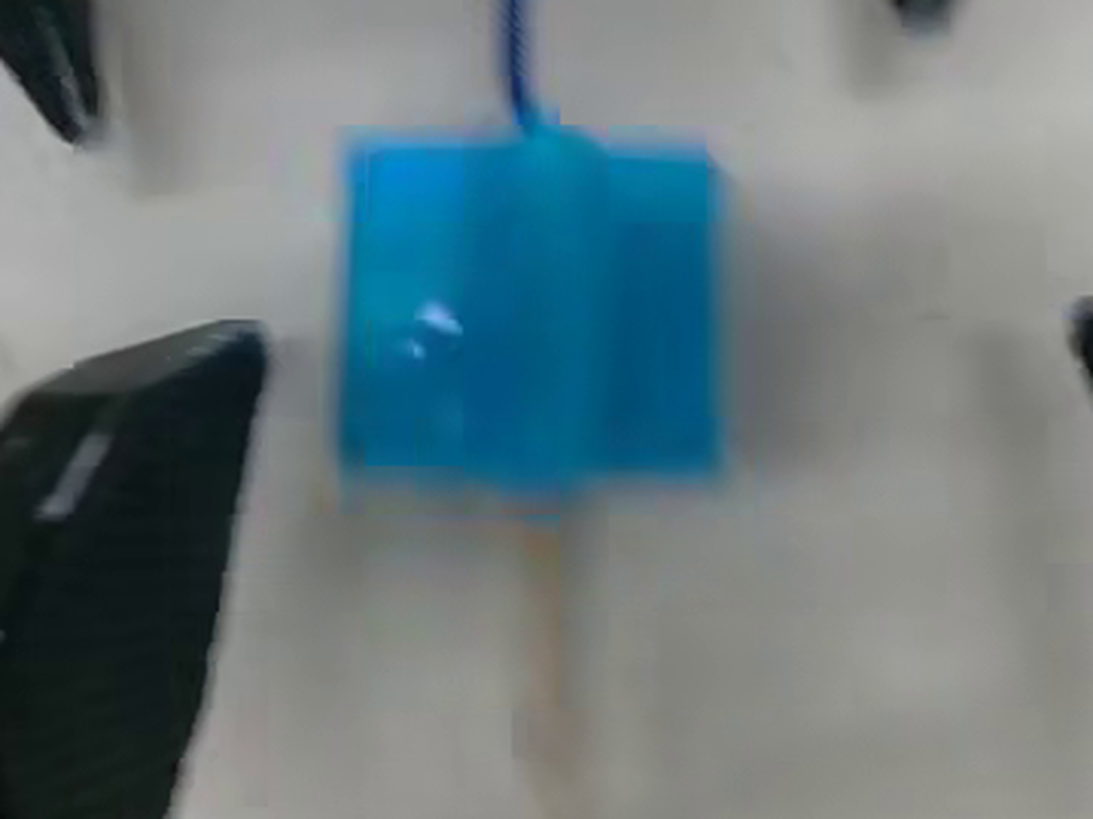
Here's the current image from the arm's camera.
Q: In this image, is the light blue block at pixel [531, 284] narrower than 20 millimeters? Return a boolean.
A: false
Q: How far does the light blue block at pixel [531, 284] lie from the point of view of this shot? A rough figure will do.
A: Looks like 0.10 meters.
